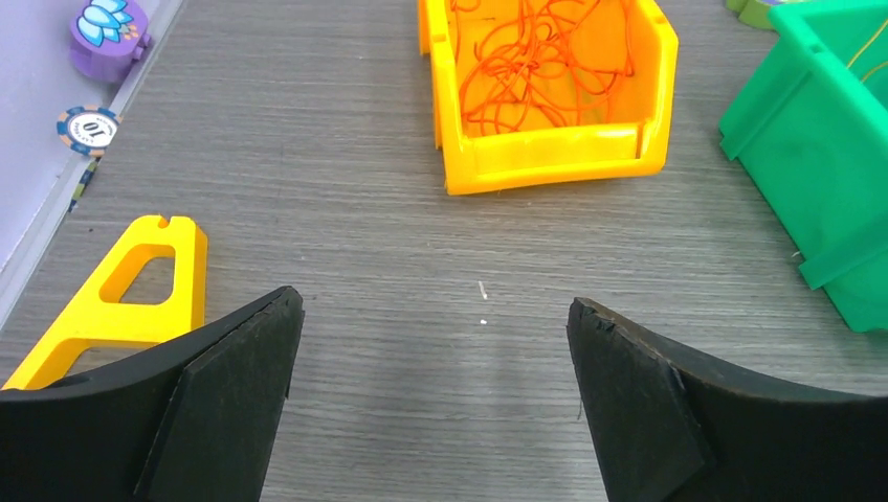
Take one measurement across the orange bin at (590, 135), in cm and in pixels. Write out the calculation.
Actual span ≈ 12.1 cm
Edge pixels: (434, 97), (672, 97)
Span in pixels = 672 - 434 = 238 px
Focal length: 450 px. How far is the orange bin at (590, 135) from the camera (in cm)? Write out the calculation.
Depth = focal length · actual span / span in pixels = 450 · 12.1 / 238 = 22.9 cm
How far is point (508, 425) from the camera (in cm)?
20.8
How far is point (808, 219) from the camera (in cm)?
23.9
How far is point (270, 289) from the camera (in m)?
0.241
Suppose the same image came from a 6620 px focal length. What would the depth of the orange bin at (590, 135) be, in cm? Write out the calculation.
Depth = focal length · actual span / span in pixels = 6620 · 12.1 / 238 = 336.6 cm
